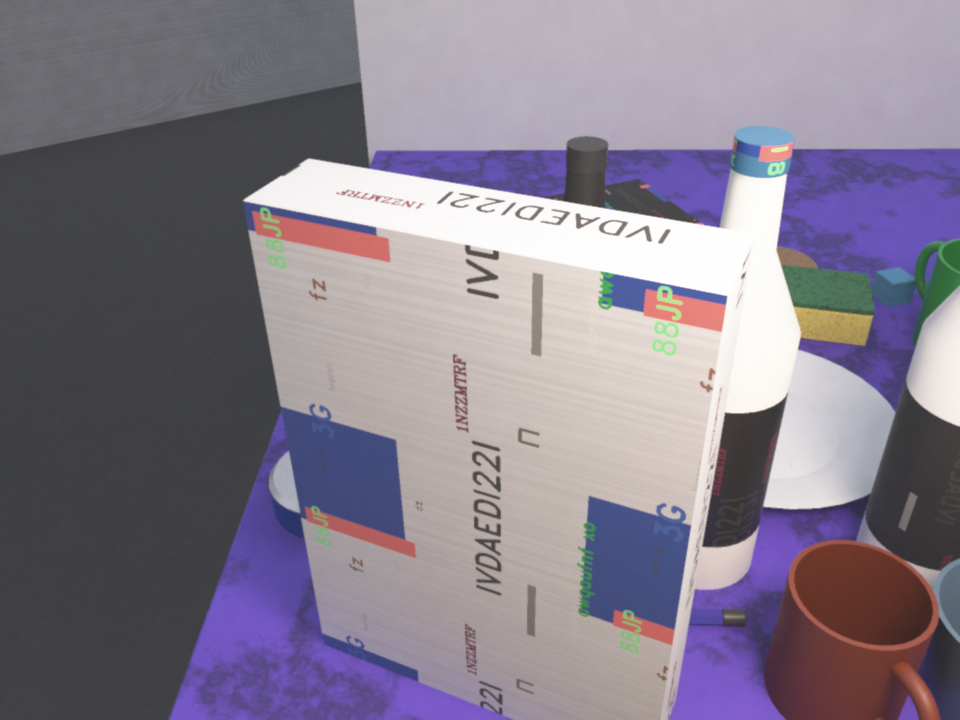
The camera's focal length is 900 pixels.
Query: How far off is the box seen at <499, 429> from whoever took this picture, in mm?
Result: approximately 403 millimetres
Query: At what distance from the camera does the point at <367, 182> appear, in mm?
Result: approximately 408 millimetres
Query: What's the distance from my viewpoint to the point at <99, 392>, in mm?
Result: approximately 1943 millimetres
